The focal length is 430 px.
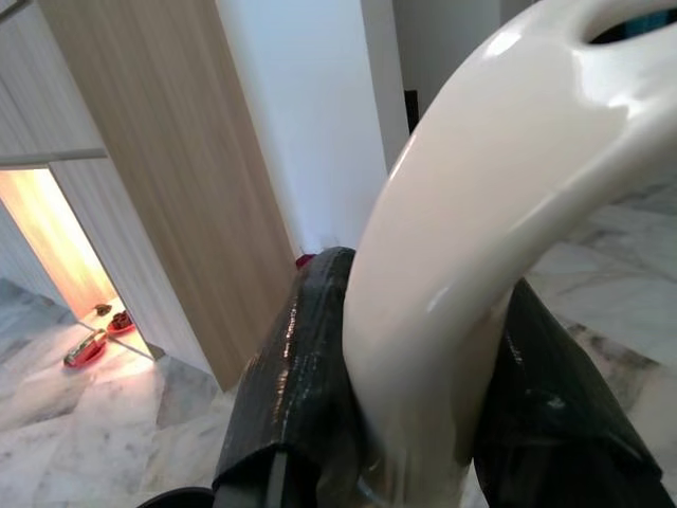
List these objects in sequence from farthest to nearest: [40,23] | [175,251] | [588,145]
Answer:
[175,251] → [40,23] → [588,145]

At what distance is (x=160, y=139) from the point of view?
3.368 ft

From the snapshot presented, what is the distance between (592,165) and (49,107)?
1226mm

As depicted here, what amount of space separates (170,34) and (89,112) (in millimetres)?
281

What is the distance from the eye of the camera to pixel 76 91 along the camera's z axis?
35.17 inches

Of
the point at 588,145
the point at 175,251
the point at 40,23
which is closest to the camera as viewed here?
the point at 588,145

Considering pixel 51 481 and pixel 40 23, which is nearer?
pixel 40 23

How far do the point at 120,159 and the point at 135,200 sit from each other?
0.099 m

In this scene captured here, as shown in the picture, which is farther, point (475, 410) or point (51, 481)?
point (51, 481)

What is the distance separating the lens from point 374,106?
100.4 cm

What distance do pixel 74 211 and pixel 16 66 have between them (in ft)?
1.295

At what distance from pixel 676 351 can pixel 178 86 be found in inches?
55.54

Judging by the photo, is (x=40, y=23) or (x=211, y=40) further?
(x=211, y=40)

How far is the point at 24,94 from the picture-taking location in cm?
103.4

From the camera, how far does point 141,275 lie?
1184 mm

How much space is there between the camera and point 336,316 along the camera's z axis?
0.066 m

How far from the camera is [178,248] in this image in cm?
110.2

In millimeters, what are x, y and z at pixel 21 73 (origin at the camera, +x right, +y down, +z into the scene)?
(-745, -409, 993)

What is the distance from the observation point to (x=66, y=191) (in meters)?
1.186

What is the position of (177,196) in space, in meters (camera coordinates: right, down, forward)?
(-0.414, -0.133, 1.081)

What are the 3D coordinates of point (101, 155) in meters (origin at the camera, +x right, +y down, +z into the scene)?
(-0.545, -0.213, 0.966)

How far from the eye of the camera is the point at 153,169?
1.022 m

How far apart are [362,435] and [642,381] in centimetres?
122.4
